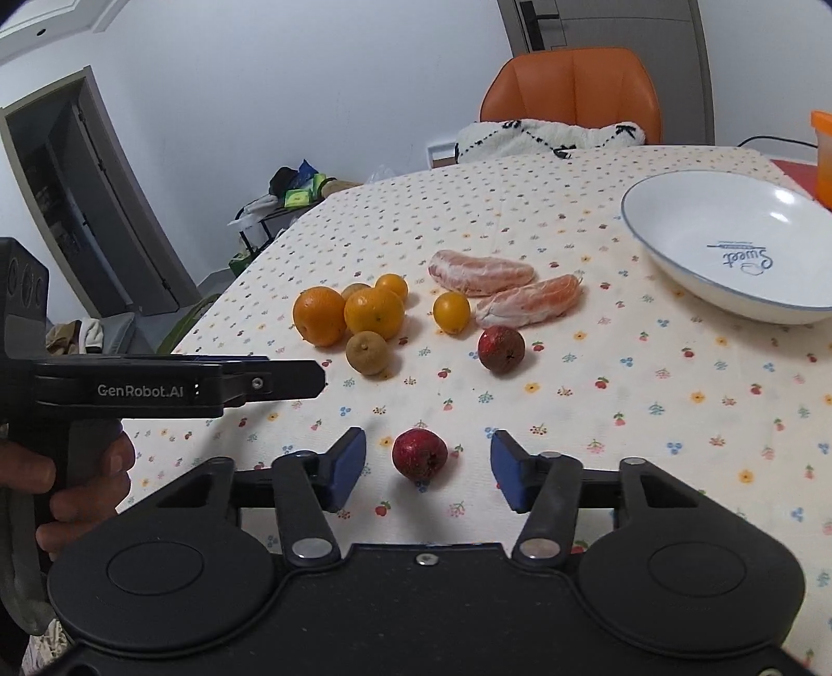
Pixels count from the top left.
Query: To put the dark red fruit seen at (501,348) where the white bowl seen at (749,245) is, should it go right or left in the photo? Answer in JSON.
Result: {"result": "right"}
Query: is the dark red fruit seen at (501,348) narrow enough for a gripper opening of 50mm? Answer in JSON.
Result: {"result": true}
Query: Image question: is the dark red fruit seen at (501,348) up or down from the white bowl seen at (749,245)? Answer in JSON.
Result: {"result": "down"}
